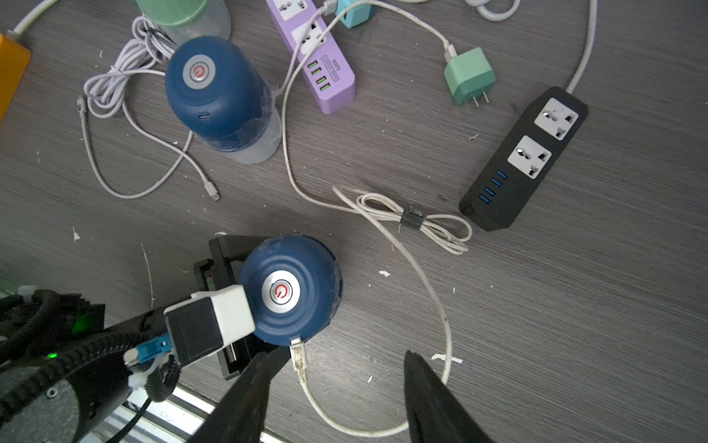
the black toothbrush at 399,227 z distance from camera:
No black toothbrush in this image
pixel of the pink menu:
Not in view
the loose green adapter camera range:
11.2 inches
